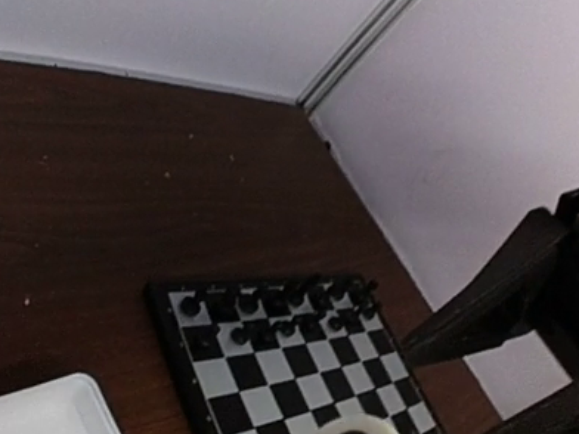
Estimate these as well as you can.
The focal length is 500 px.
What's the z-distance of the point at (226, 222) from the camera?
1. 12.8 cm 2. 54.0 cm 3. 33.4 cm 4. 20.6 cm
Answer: 2. 54.0 cm
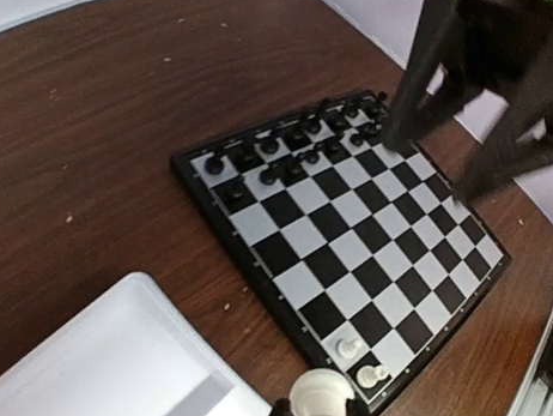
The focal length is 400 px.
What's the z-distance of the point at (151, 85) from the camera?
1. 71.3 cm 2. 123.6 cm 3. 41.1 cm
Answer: 3. 41.1 cm
